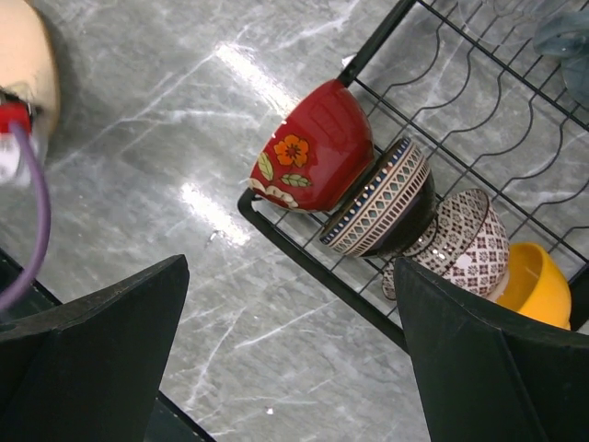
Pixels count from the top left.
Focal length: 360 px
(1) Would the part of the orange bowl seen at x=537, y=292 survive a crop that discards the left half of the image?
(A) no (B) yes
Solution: B
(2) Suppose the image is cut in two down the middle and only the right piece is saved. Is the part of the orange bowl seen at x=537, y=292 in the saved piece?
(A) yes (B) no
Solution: A
